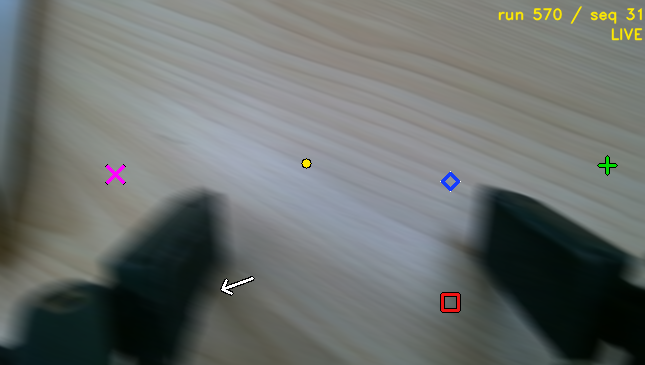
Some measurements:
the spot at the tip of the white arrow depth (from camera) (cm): 10.1
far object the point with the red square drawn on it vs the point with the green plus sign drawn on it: point with the green plus sign drawn on it
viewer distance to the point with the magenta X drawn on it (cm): 11.9
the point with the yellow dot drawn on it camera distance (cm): 12.1
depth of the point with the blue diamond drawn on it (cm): 11.8
